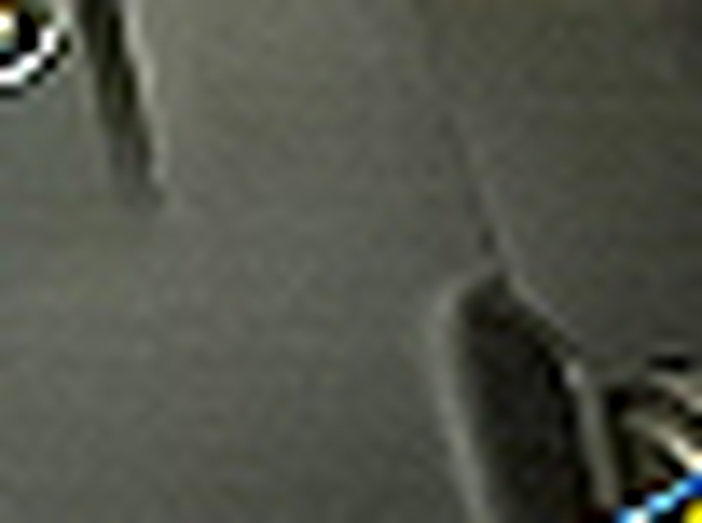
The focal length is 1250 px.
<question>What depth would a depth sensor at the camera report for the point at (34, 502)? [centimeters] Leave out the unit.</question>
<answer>40.7</answer>
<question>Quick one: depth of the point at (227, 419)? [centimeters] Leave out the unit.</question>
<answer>43.1</answer>
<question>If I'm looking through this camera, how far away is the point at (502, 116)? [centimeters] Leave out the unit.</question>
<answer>54.8</answer>
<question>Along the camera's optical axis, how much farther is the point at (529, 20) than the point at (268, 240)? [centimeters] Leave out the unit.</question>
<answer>11.6</answer>
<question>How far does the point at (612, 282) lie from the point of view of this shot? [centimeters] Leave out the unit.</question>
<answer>52.3</answer>
